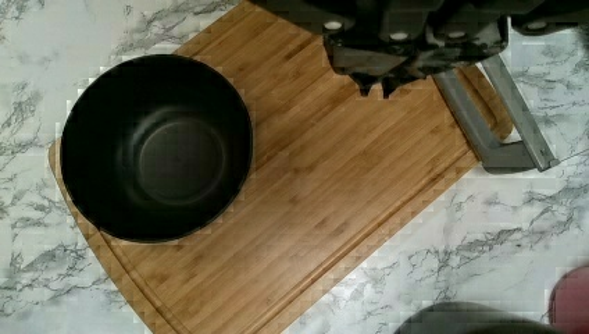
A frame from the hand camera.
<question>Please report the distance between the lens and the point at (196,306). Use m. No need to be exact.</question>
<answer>Approx. 0.41 m</answer>
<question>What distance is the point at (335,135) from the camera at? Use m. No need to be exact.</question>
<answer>Approx. 0.44 m</answer>
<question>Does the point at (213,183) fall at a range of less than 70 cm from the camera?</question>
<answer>Yep</answer>
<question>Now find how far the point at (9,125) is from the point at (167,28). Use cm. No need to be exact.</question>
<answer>Approx. 21 cm</answer>
